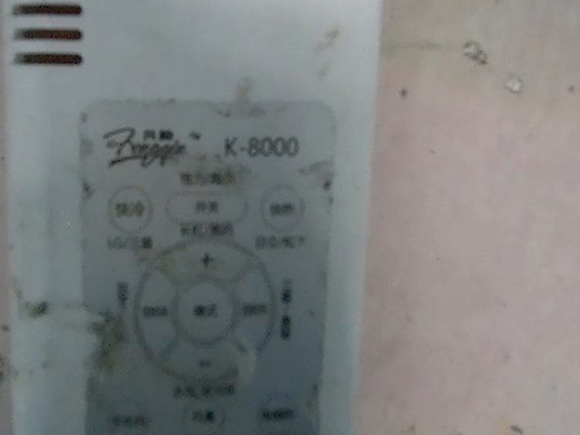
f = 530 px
How far is point (531, 304) from where the picture was taken? No need to be exact. Answer in a sentence.

The depth at point (531, 304) is 12 cm.

What is the true 3D distance from point (531, 304) to point (526, 36)? No need to be exact. Answer in a sentence.

In the real scene, point (531, 304) and point (526, 36) are separated by 5 cm, point to point.

Distance between point (477, 354) and point (175, 431) please
No need to be exact. Answer in a sentence.

The Euclidean distance from point (477, 354) to point (175, 431) measures 6 cm.

What's the distance from my viewpoint to point (380, 395)? No need to be exact. Answer in a sentence.

From the look of it, point (380, 395) is 11 cm from the camera.

From where the camera stands, is point (175, 431) or point (505, 194) closer? Answer in a sentence.

In the comparison between point (175, 431) and point (505, 194), the closer to the camera is point (175, 431).

Tell me how far into the scene point (526, 36) sits, measured from the camera. No need to be exact. Answer in a sentence.

Point (526, 36) appears at a camera distance of 10 cm.

Could you tell me how far apart point (473, 273) and point (380, 395) really are? No need to be exact. Answer in a sentence.

Between point (473, 273) and point (380, 395), the distance is 3 cm.

